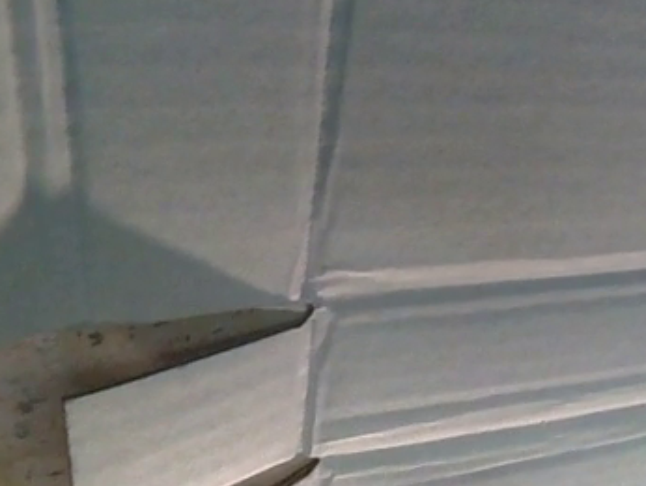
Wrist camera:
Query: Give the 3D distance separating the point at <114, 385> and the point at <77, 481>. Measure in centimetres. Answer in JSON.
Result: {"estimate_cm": 1.6}
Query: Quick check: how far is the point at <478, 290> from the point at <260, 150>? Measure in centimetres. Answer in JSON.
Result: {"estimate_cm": 4.0}
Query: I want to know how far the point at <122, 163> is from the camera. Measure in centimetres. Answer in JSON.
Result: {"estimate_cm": 8.1}
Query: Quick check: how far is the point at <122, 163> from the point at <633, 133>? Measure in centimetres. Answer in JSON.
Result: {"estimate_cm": 7.0}
